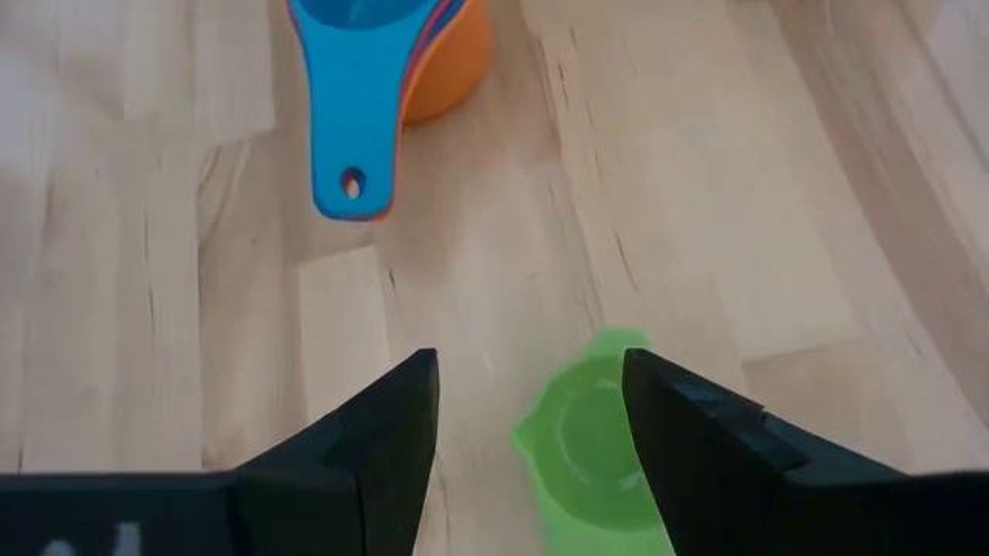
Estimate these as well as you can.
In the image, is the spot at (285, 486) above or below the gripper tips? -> Below
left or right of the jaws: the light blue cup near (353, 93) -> Left
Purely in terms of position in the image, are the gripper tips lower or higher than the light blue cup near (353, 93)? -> Lower
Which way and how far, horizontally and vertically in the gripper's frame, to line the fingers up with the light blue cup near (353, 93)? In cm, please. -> Left 6.0 centimeters, up 5.6 centimeters
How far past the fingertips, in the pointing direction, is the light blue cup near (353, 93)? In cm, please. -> 9.8 centimeters
